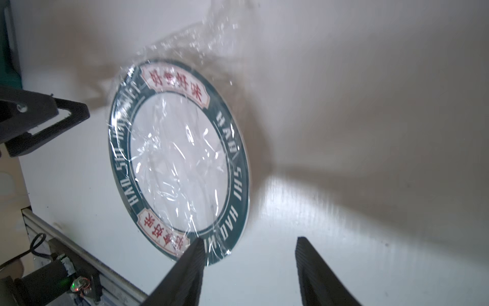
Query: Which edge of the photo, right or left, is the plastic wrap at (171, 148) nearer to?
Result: left
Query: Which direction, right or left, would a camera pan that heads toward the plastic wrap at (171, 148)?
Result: left
